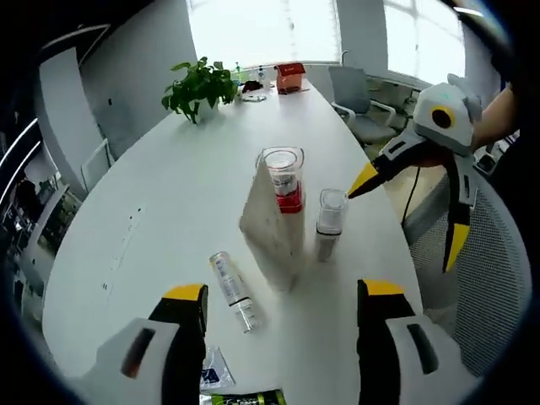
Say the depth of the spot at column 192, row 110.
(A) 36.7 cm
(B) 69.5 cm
(B) 69.5 cm
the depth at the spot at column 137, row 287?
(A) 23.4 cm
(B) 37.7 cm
(A) 23.4 cm
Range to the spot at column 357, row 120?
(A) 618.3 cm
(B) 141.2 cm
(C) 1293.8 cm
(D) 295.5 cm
(B) 141.2 cm
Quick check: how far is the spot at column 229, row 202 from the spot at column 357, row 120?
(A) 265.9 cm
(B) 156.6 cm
(B) 156.6 cm
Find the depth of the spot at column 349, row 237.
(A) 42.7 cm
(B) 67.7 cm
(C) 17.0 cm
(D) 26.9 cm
(D) 26.9 cm
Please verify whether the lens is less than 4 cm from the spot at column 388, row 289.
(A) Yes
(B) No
(B) No
